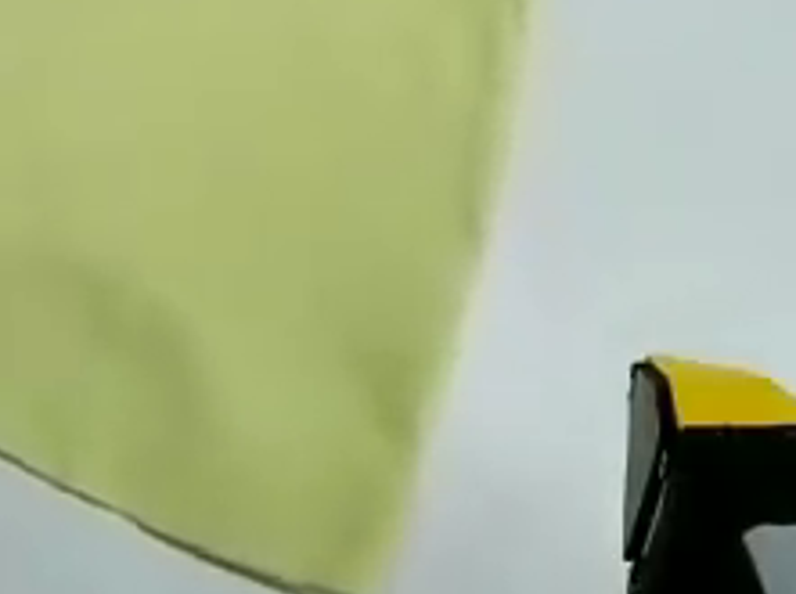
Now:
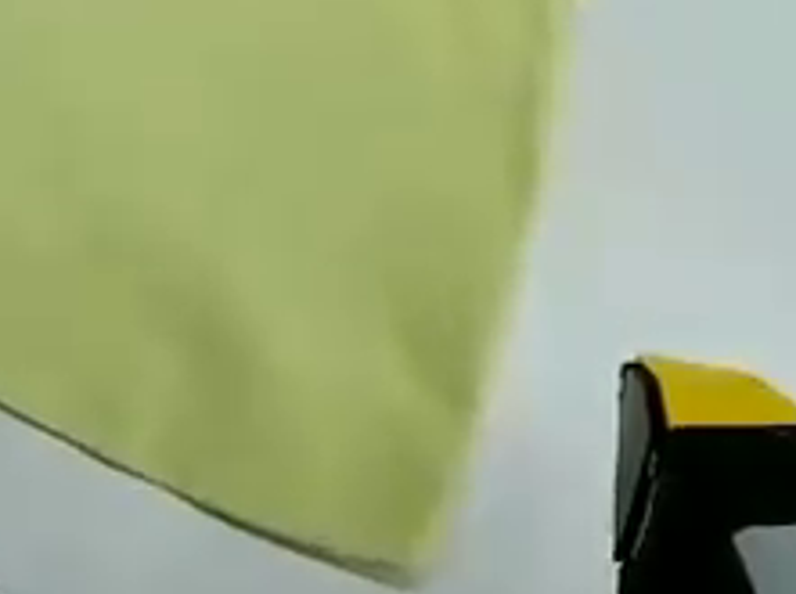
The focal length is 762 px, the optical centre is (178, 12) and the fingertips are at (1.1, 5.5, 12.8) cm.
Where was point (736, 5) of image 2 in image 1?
[688, 45]
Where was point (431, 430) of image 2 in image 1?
[376, 463]
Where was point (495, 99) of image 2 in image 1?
[445, 142]
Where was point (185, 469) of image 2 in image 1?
[140, 496]
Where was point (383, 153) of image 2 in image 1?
[333, 194]
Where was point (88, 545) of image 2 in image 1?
[46, 567]
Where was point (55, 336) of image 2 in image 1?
[14, 365]
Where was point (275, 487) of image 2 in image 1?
[226, 515]
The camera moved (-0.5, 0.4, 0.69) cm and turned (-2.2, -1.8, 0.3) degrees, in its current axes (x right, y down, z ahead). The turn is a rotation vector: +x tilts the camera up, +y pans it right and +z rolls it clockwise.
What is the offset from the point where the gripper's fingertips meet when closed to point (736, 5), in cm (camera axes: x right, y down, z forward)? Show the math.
Match in image 1: (688, 45)
Lens distortion: too large to triangulate
Estimated depth ≈ 18.8 cm
Right of the camera ≈ 17.1 cm
Down from the camera ≈ -0.2 cm
From the fingertips = (right, down, depth) − fingertips = (17.1, -0.2, 18.8) − (1.1, 5.5, 12.8) = (16.0, -5.7, 6.0) cm
Between the fingers? no
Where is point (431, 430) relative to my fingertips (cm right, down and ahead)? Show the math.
Match in image 1: (376, 463)
Lens distortion: too large to triangulate
Estimated depth ≈ 13.8 cm
Right of the camera ≈ 5.4 cm
Down from the camera ≈ 8.9 cm
From the fingertips = (right, down, depth) − fingertips = (5.4, 8.9, 13.8) − (1.1, 5.5, 12.8) = (4.3, 3.4, 1.0) cm
Between the fingers? no
